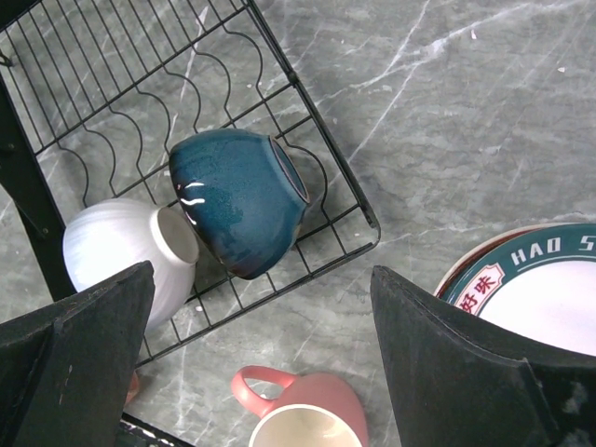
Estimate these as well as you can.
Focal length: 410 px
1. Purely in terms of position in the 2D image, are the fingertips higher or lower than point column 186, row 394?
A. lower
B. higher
B
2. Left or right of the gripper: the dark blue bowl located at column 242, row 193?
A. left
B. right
A
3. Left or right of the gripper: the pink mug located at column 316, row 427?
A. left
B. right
B
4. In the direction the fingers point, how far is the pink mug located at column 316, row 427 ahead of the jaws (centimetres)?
1.0 cm.
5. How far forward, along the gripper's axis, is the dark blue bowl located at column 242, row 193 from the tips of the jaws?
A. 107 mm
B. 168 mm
A
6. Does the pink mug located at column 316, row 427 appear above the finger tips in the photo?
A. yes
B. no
B
